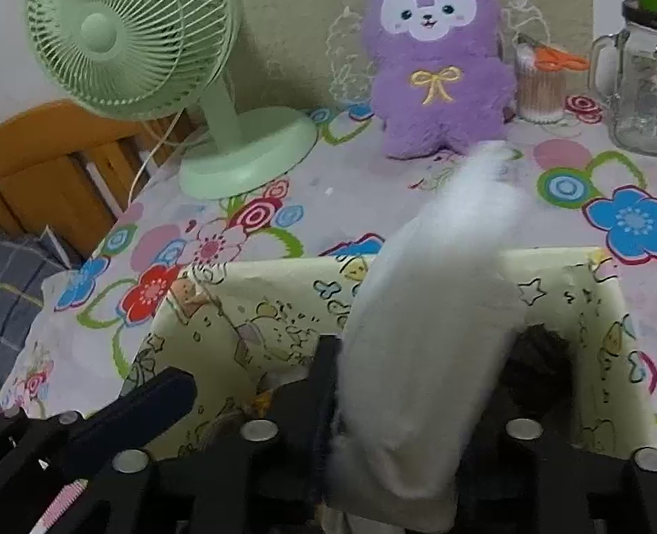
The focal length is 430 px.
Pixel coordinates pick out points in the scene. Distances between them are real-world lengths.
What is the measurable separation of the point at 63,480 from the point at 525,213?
32.7cm

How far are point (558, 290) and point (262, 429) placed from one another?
12.9cm

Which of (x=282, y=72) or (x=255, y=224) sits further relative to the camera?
(x=282, y=72)

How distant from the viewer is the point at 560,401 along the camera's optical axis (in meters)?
0.158

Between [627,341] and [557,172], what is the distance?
25.4 centimetres

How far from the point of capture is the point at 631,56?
0.262 m

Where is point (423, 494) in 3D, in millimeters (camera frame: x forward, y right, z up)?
(77, 18, -47)

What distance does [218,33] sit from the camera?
0.976ft

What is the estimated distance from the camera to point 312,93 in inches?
20.55

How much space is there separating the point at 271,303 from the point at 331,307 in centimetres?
3.0

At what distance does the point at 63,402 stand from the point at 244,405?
0.191m

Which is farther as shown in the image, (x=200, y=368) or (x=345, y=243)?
(x=345, y=243)

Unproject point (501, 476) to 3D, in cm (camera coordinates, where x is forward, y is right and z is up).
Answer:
(7.1, 3.2, -4.1)

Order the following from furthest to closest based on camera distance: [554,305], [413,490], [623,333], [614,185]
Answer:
[614,185] → [554,305] → [623,333] → [413,490]

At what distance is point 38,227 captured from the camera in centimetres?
88.8

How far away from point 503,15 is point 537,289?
1.246ft

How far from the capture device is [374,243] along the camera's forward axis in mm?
325

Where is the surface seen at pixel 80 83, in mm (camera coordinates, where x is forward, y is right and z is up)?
(320, -237, 162)

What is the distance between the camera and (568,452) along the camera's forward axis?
0.067m

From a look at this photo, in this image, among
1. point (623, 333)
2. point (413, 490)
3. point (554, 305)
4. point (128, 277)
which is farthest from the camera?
point (128, 277)

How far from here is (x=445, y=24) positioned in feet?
1.068

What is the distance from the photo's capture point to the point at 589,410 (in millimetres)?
133

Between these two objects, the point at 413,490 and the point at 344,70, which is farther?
the point at 344,70
